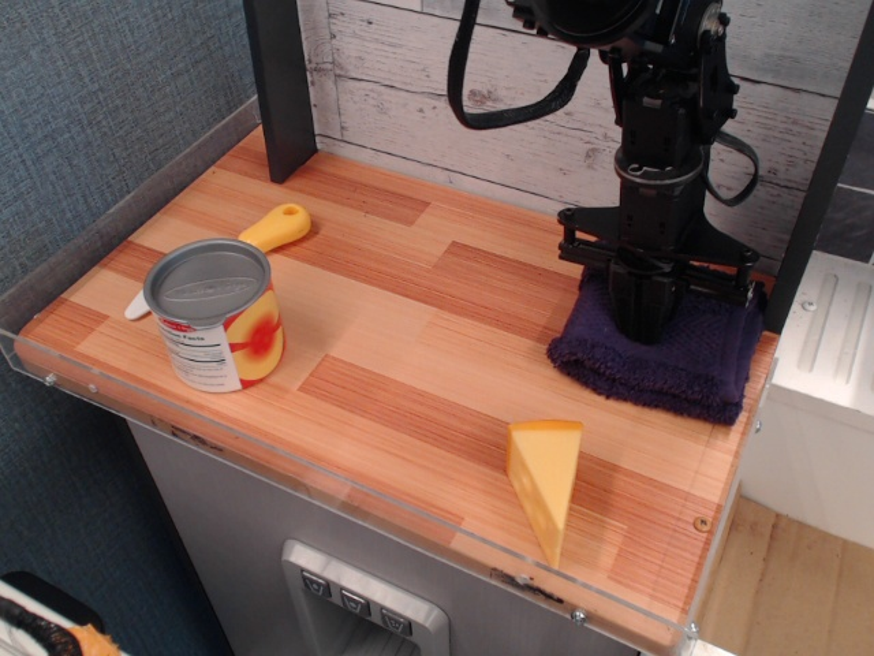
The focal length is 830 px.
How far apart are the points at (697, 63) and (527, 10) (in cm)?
7.5
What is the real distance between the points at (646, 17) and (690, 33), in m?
0.053
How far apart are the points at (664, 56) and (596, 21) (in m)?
0.046
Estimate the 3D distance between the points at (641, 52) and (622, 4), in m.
0.039
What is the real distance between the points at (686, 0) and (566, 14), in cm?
5.8
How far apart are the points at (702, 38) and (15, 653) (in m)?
0.327
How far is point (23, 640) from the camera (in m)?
0.263
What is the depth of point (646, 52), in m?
0.307
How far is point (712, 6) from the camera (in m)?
0.323
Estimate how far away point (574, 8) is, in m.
0.280
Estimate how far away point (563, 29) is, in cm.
29.2
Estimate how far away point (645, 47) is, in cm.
30.8
